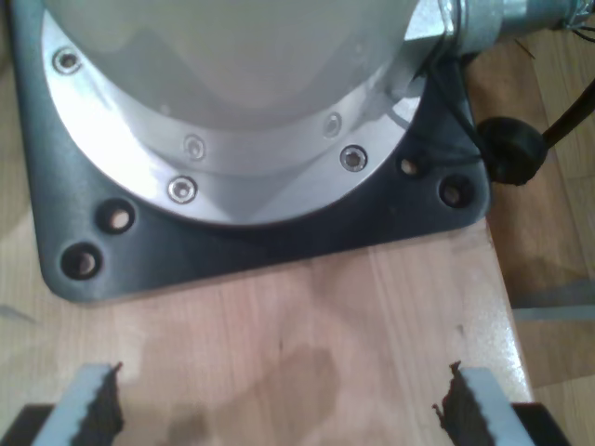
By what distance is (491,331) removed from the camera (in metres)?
0.19

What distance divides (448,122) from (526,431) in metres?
0.12

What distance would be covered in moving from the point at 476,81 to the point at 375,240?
0.97 meters

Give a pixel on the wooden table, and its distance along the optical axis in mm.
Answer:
[307, 316], 186 mm

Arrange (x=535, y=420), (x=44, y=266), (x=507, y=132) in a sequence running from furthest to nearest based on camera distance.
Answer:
(x=507, y=132) → (x=44, y=266) → (x=535, y=420)

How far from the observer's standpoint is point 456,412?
121 millimetres

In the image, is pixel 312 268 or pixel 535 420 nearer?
pixel 535 420

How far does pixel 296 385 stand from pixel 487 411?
8.5cm

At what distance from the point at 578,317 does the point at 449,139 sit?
39.3 cm

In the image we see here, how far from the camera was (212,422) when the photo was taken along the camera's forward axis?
0.584ft

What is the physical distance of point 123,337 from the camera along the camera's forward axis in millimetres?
179

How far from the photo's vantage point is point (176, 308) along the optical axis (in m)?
0.18

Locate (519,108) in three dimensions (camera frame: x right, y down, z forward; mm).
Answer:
(411, -222, 1066)

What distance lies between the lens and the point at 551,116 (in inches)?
42.03

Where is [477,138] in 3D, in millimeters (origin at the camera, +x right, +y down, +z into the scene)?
(59, -29, 189)

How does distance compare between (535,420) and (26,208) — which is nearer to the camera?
(535,420)

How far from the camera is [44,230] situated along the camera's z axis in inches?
6.95

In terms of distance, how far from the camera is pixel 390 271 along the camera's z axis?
0.19 m
